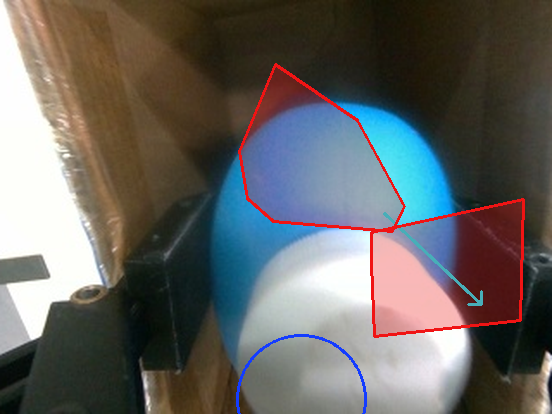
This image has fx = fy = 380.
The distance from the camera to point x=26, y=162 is 0.26 meters.
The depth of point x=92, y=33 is 0.08 meters.
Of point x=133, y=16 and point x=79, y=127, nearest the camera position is point x=79, y=127.
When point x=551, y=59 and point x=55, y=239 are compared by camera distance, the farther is point x=55, y=239.
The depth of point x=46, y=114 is 0.07 meters.
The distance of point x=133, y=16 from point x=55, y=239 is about 0.23 meters.
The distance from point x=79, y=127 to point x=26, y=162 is 0.23 meters.
